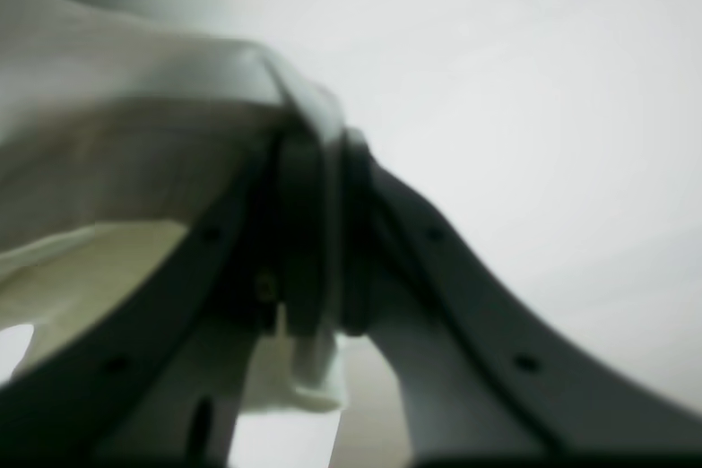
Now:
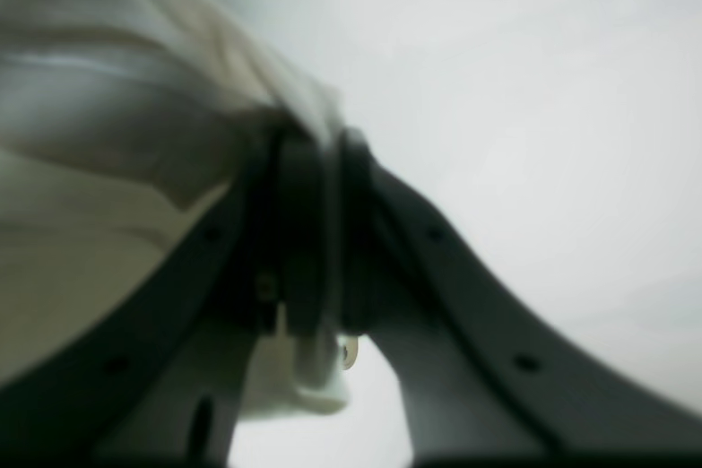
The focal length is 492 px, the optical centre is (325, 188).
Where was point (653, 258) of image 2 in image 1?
[548, 249]
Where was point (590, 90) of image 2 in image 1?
[482, 93]
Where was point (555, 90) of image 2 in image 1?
[451, 93]
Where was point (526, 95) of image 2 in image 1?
[425, 99]
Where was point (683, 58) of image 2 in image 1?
[562, 63]
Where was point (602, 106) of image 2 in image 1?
[495, 108]
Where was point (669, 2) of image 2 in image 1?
[547, 10]
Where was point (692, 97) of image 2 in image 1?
[573, 98]
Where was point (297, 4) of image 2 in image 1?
[198, 10]
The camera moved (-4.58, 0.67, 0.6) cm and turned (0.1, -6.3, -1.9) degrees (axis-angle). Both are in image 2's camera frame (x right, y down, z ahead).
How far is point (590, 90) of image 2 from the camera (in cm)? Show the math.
In image 1: (482, 93)
Lens distortion: small
Corrected for the turn = (482, 93) rotated by (-0.1, 6.3, 1.9) degrees = (547, 96)
Shift in x = 547 - 590 = -43 px
Pixels from centre = 547 - 325 = 222 px
Depth = (focal length × move right - pixels from centre × move ahead) / shift = (492 × (-4.58) - 222 × 0.6) / (-43) = (-2253.36 - 133.2) / (-43) = -2386.56 / (-43) = 55.5 cm
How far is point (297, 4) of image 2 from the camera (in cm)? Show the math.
In image 1: (198, 10)
Lens distortion: small
Corrected for the turn = (198, 10) rotated by (-0.1, 6.3, 1.9) degrees = (260, 12)
Shift in x = 260 - 297 = -37 px
Pixels from centre = 260 - 325 = -65 px
Depth = (focal length × move right - pixels from centre × move ahead) / shift = (492 × (-4.58) - (-65) × 0.6) / (-37) = (-2253.36 - (-39)) / (-37) = -2214.36 / (-37) = 59.8 cm
